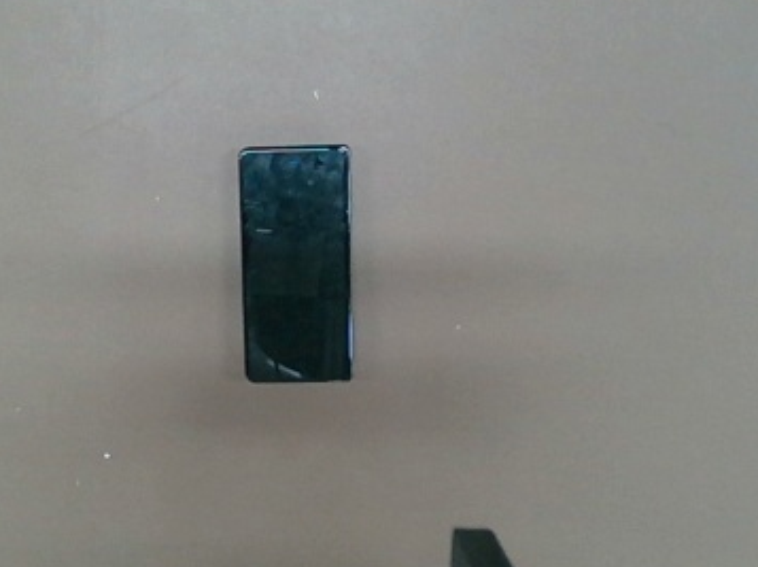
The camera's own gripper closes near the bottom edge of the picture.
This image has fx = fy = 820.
### how far sideways is the phone @ x=296, y=185 from the tool tip
[m] A rough figure will do. Reply in plain English.
Just about 0.03 meters to the right.

### Compute the distance along the gripper's forward axis from the finger tips to the phone @ x=296, y=185. [m] A rough figure will do. Reply in plain English.
The phone @ x=296, y=185: 0.38 meters.

